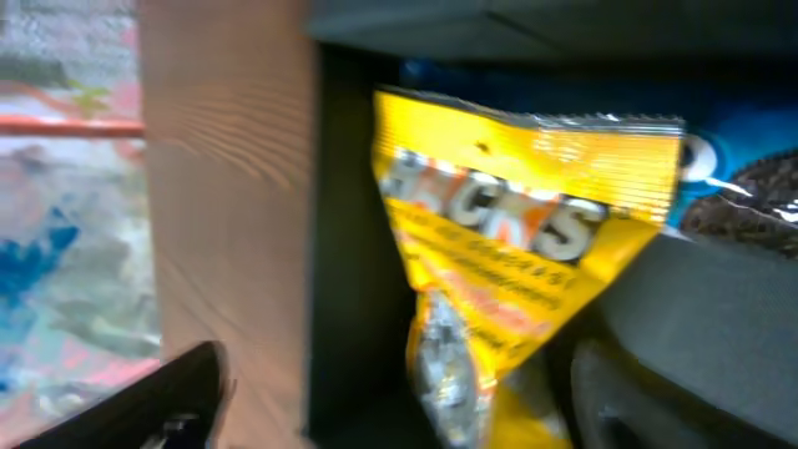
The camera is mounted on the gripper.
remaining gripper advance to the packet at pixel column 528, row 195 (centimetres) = 4.2
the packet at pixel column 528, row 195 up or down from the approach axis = up
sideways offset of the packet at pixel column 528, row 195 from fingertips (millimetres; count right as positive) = +39
